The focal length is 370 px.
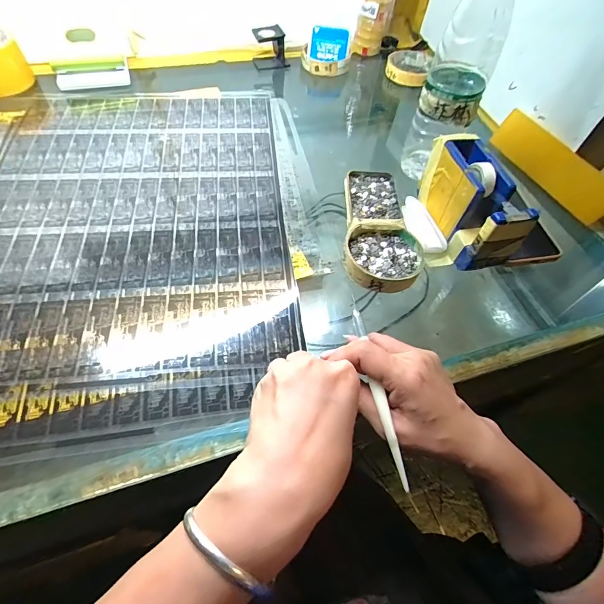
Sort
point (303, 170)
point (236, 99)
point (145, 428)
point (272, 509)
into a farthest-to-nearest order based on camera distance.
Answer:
point (236, 99) > point (303, 170) > point (145, 428) > point (272, 509)

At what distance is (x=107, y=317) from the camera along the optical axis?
0.33 m

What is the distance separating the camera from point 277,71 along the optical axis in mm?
644

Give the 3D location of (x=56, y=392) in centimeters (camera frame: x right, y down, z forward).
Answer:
(-19.6, 7.2, 29.5)

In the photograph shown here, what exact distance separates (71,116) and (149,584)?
0.55 metres

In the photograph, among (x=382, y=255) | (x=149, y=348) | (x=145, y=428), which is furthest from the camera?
(x=382, y=255)

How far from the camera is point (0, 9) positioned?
60.1 centimetres

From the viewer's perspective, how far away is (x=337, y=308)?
0.59 meters

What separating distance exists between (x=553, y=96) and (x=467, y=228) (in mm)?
266

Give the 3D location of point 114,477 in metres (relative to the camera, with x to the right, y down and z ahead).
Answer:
(-0.138, 0.129, 0.273)

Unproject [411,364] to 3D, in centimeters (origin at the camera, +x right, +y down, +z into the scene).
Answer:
(8.3, 4.7, 28.2)

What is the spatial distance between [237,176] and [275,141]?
0.09 meters

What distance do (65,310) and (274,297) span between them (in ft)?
0.62

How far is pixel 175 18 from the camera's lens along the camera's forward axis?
72.5 centimetres

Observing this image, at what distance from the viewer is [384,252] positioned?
394 millimetres

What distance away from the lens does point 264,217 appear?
41.9cm

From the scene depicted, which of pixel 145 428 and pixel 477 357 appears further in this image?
pixel 477 357

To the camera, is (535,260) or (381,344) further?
(535,260)

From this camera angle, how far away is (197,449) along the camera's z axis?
0.29m

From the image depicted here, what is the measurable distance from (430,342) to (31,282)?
22.97 inches

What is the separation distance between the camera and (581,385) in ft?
1.66

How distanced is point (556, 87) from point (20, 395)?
0.68 metres
